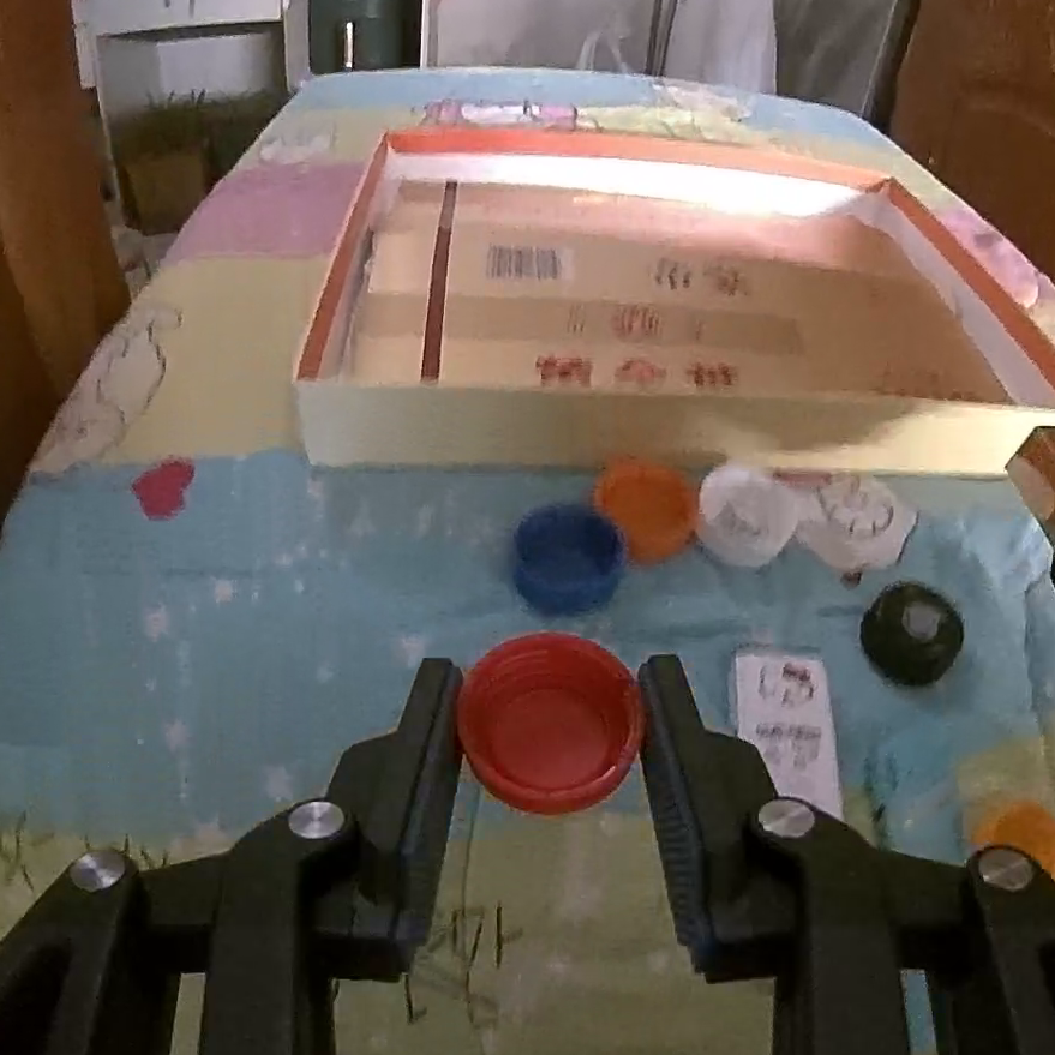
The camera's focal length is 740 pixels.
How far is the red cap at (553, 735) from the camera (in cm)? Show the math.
Real span ≈ 3.0 cm
Edge pixels: (532, 632), (569, 813)
Span in pixels = √((569 − 532)² + (813 − 632)²) = 185 px
Distance = focal length × real span ÷ span in pixels = 740 × 3.0 ÷ 185 = 12.0 cm
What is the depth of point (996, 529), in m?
0.222
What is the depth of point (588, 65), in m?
1.240
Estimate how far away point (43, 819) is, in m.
0.130
